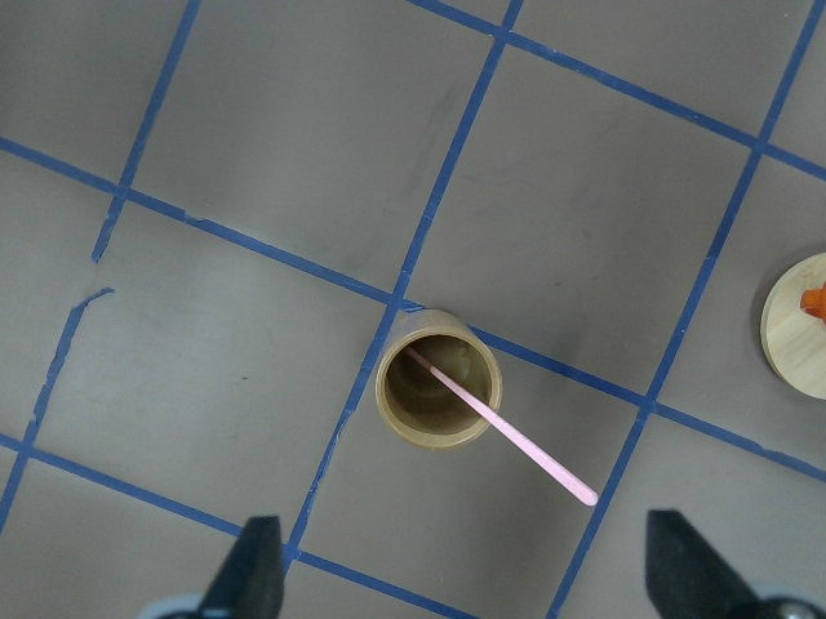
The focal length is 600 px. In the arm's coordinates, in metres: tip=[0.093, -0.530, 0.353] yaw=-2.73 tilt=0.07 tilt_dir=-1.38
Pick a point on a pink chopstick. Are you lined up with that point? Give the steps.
Pink chopstick: pixel (555, 470)
Going straight down, the gripper lands at: (425, 367)
Gap right in the image ≈ 0.066 m
Gap up in the image ≈ -0.036 m
Image right, in the arm's axes = (cos(yaw), sin(yaw)) = (cos(-2.73), sin(-2.73)) = (-0.916, -0.400)
Image up, in the arm's axes = (-sin(yaw), cos(yaw)) = (0.400, -0.916)
Move = gap right × image right + gap up × image up = 0.066 × (-0.916, -0.400) + (-0.036) × (0.400, -0.916) = (-0.075, 0.007) m
Goal = tip + move = (0.093, -0.530) + (-0.075, 0.007) = (0.018, -0.523) m
Length of the move = √((-0.075)² + 0.007²) = 0.075 m
Lined up (within 0.02 m)? 0.075 ≥ 0.02, so no
